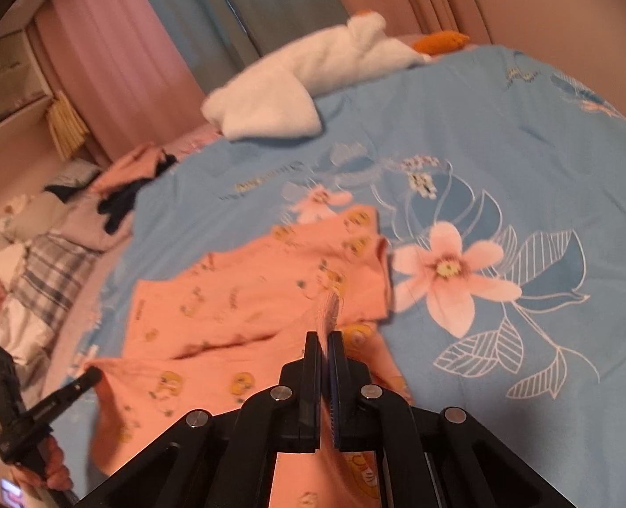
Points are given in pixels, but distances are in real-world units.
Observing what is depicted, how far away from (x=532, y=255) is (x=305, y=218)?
0.832 ft

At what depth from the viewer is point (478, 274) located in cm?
17.8

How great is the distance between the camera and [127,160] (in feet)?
2.320

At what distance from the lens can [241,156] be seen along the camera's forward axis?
58.0 cm

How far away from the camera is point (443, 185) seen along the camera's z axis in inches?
10.25

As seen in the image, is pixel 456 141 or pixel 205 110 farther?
pixel 205 110

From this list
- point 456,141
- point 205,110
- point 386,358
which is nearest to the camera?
point 386,358

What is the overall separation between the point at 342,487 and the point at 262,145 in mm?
598

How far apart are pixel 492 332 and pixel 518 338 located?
18 mm

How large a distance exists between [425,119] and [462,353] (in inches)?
14.44

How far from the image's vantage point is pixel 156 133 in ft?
4.200

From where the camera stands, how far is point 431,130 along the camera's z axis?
1.133 feet

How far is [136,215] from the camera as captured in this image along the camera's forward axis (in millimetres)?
686

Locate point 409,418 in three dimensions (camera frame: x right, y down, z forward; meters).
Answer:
(0.027, 0.045, 0.062)

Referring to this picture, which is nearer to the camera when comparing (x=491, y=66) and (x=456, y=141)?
(x=456, y=141)

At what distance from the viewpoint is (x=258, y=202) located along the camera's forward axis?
1.435 ft

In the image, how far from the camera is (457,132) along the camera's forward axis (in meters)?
0.319

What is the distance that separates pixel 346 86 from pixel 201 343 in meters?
0.566

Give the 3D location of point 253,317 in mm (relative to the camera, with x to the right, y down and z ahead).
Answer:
(-54, 56, 237)

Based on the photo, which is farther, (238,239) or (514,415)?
(238,239)

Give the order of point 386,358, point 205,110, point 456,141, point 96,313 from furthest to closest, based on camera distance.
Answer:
point 205,110
point 96,313
point 456,141
point 386,358

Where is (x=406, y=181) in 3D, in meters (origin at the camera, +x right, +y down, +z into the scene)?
(0.106, -0.084, 0.292)

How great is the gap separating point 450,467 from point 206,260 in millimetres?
375
